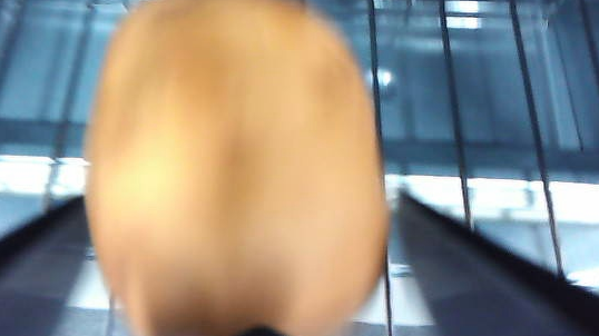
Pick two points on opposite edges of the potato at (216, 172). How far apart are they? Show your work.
True size: about 5.6 cm
Edges: (86, 193), (377, 148)
Size in the image = sqrt((377 - 86)^2 + (193 - 148)^2) = 294 px
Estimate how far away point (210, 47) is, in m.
0.090
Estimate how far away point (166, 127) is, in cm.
8.4
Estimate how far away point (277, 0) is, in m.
0.102
